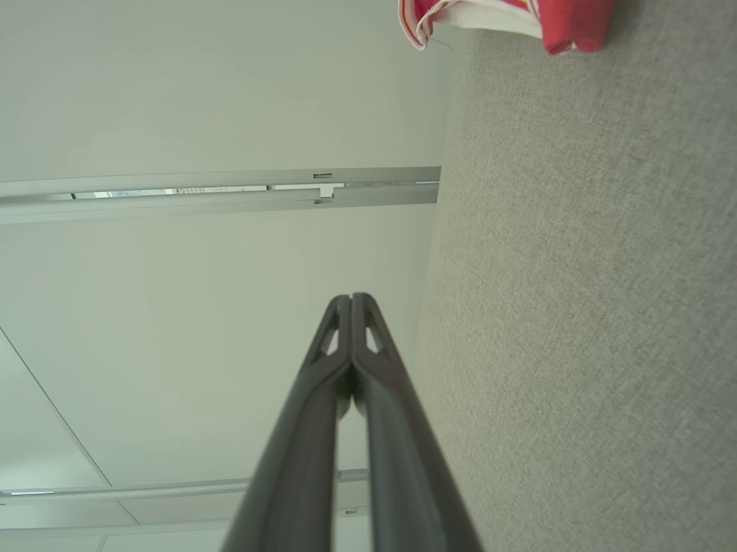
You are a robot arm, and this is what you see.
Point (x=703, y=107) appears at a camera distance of 13 centimeters.
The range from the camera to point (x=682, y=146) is 14 centimeters.
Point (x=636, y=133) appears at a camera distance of 15 centimeters.
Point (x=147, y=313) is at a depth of 74 centimeters.
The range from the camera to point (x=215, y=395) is 89 centimeters.
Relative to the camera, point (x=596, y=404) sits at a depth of 19 centimeters.
